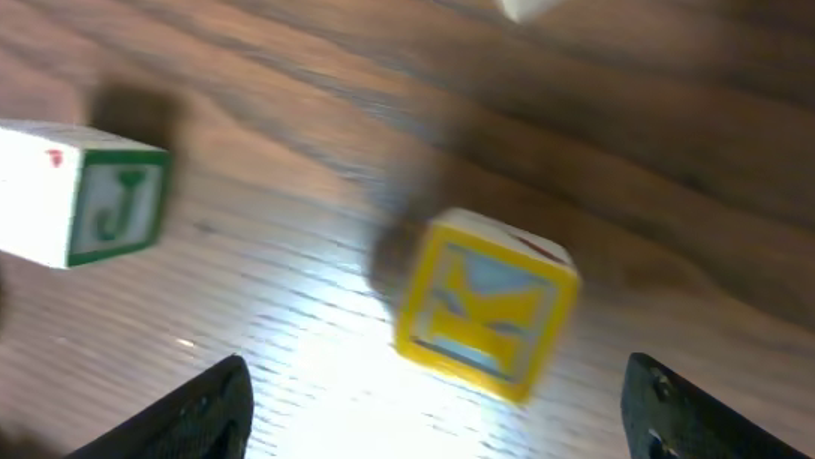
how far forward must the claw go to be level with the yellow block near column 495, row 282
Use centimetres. 1.2 cm
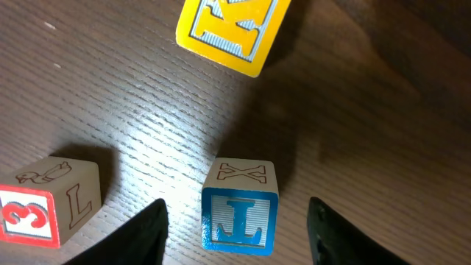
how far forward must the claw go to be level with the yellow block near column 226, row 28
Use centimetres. 1.1 cm
